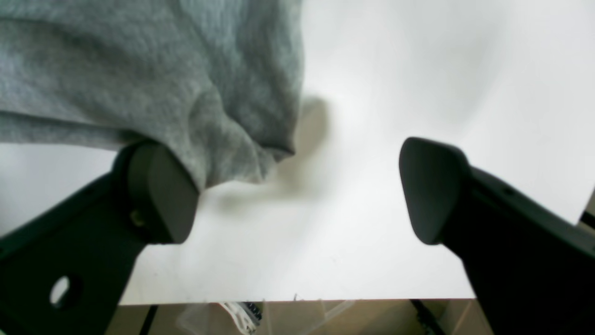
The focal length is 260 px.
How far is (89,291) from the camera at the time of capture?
0.057 metres

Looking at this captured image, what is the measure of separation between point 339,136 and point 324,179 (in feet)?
0.103

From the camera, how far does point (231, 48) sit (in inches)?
3.87

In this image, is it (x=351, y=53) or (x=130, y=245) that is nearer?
(x=130, y=245)

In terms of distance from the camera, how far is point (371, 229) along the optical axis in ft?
0.665

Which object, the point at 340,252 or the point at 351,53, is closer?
the point at 351,53

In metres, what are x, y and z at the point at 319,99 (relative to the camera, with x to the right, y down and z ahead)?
(0.013, -0.041, 0.154)

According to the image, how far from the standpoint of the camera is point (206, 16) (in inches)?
4.19

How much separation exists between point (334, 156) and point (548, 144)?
0.637ft

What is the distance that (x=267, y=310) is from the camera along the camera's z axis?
1.080 metres

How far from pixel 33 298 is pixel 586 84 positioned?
1.085 ft

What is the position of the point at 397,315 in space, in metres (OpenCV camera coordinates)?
(0.557, 0.826, 1.417)

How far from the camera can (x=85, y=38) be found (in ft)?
0.274

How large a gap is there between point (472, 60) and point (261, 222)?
0.179 meters

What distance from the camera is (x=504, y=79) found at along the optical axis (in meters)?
0.178

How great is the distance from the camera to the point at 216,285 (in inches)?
7.45

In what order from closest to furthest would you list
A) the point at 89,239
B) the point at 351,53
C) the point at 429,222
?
the point at 89,239 < the point at 429,222 < the point at 351,53

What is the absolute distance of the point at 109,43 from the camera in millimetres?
84

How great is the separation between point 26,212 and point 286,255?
0.520 feet

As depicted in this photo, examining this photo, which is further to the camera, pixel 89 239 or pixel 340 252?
pixel 340 252

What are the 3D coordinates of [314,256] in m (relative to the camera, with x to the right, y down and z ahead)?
(0.013, 0.069, 0.199)

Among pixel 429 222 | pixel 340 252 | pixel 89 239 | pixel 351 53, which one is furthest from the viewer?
pixel 340 252

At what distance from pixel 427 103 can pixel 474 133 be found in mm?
52
